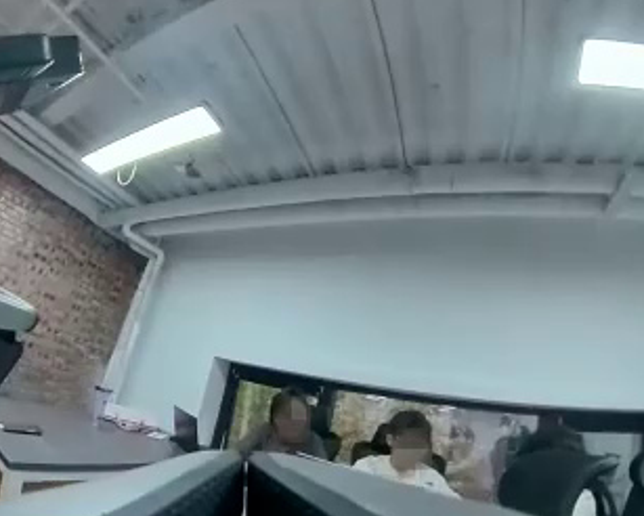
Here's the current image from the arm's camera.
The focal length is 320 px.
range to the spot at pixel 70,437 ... 87.3 centimeters
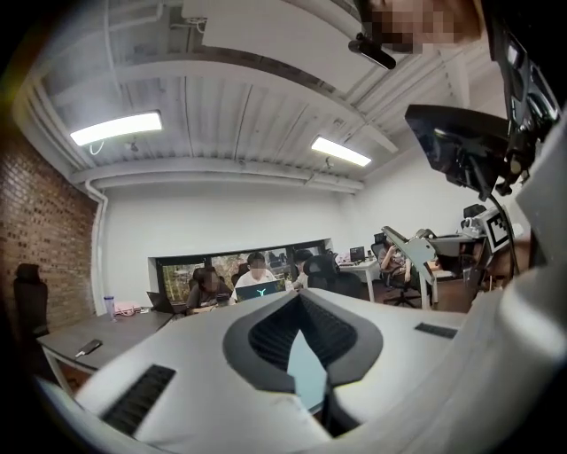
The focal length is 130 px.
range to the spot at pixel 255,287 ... 86.0 centimeters
